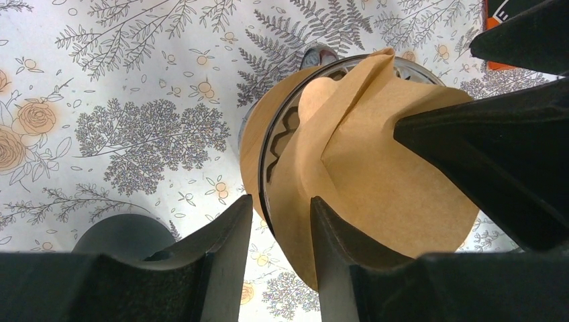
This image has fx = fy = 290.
Before grasping the brown paper coffee filter at (344, 162), should you move the gripper right? Write 1 for yes and 0 for no.
Answer:
1
The brown paper coffee filter at (344, 162): still ahead of the fingertips after they advance 2 cm in the direction they face? Write 1 for yes and 0 for no.
Answer:
0
